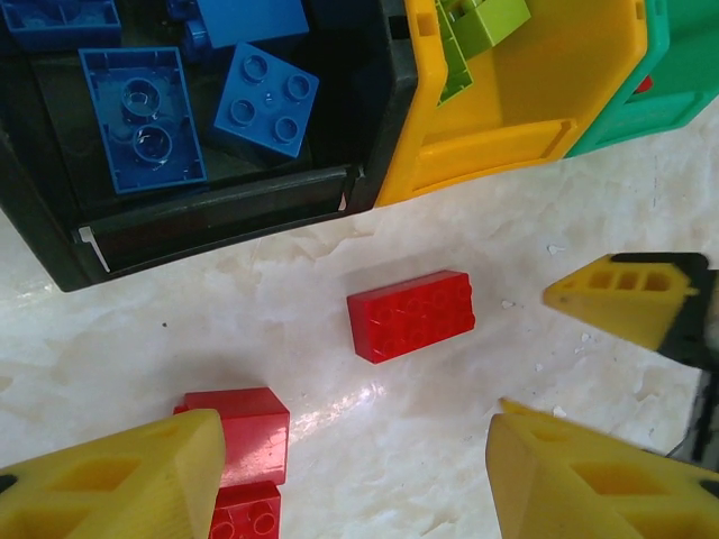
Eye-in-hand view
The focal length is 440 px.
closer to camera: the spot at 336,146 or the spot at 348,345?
spot at 336,146
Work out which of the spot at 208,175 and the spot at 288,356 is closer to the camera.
spot at 208,175
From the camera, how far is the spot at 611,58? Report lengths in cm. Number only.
19.4
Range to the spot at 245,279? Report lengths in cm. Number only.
20.1
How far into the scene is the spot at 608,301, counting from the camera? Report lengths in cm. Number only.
20.6
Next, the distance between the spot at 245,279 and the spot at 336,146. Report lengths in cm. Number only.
7.2
